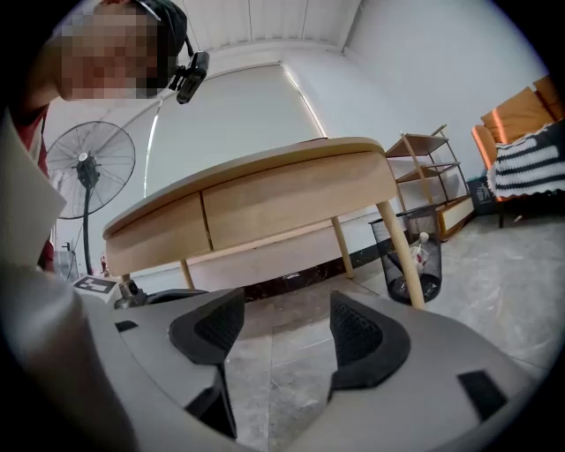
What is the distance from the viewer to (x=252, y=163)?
20.1 centimetres

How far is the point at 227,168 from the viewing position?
195 millimetres

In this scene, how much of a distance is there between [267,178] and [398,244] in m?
0.323

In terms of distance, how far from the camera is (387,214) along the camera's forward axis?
0.257 meters

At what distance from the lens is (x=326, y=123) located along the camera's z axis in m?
0.908

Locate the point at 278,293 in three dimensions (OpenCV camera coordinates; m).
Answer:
(-0.037, 0.372, 0.674)

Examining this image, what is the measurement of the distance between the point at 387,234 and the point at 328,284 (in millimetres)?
394

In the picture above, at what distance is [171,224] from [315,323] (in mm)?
473

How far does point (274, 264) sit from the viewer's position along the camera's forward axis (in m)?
0.698

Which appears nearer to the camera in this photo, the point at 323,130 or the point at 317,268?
the point at 317,268

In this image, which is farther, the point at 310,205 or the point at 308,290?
the point at 308,290

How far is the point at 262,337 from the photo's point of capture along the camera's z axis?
34.7 centimetres

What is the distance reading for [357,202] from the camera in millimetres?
234

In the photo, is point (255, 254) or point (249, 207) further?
point (255, 254)

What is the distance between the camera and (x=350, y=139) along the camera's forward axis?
0.207 meters

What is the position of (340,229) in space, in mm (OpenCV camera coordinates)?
(246, 17, 565)

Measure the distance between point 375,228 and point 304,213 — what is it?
0.977ft
